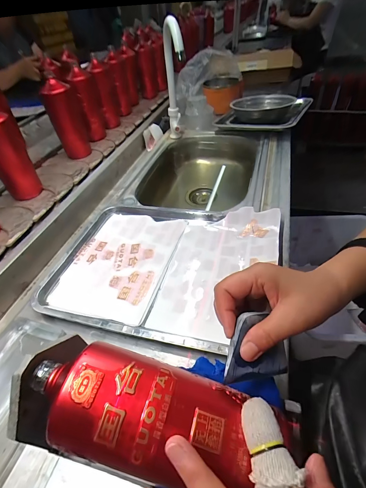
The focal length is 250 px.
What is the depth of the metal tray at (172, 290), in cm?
45.7
